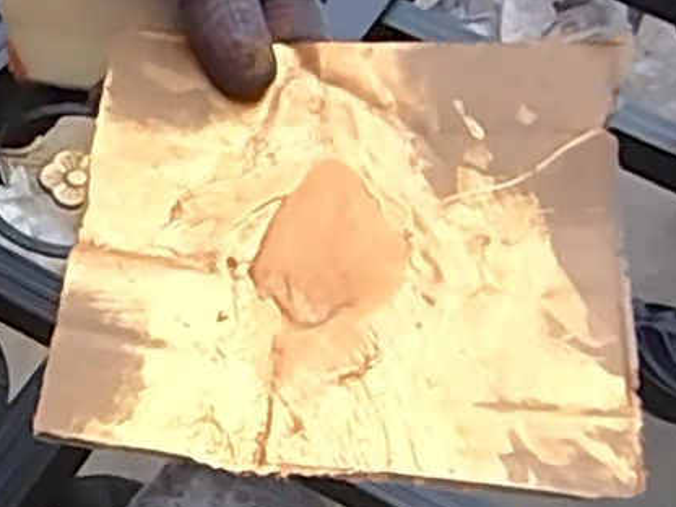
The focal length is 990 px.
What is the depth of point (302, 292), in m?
0.271
